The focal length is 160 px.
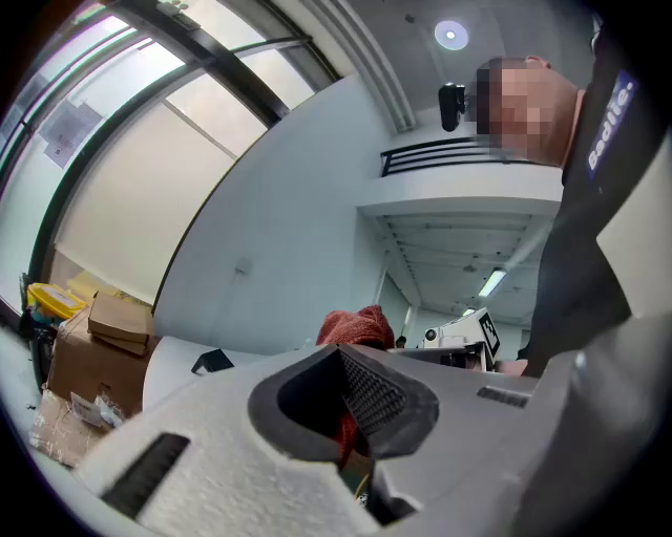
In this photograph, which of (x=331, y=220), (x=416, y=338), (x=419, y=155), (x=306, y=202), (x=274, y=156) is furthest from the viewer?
(x=416, y=338)

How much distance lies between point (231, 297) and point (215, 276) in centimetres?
15.4

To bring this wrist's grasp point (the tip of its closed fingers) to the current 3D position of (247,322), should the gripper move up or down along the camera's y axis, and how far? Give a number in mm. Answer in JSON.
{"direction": "down", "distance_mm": 301}

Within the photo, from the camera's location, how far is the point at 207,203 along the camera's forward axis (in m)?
0.67

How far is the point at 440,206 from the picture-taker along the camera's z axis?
1245 mm

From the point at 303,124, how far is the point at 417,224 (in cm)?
170.6

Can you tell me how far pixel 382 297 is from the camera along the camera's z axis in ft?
9.28

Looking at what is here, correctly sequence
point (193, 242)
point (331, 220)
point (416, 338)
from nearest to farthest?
1. point (193, 242)
2. point (331, 220)
3. point (416, 338)

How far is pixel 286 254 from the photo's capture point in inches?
42.63

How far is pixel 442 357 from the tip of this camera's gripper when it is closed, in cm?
9.5

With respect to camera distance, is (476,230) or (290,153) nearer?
(290,153)

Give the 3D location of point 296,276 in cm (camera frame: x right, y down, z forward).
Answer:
(-29.8, 7.2, 116.9)

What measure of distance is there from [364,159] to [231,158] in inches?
58.49

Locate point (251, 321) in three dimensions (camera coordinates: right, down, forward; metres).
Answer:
(-0.545, 0.353, 0.918)

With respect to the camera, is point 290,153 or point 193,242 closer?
point 193,242

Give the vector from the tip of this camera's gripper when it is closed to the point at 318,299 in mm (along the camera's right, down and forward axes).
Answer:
(-162, 233, 1252)

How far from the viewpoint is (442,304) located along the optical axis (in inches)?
157.59

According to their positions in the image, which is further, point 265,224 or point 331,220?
point 331,220

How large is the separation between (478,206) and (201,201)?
2.17 m

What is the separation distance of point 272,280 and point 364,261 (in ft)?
3.86

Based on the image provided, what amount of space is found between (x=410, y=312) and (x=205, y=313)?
195.18 inches

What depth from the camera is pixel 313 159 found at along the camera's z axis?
1.16 meters

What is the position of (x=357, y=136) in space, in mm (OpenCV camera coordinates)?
(255, -1561, 1575)

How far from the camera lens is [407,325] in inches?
173.06

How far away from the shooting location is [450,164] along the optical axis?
4.723 ft

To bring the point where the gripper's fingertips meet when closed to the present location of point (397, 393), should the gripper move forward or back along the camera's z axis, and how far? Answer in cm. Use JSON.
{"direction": "back", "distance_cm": 5.2}

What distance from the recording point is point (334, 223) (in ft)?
4.69
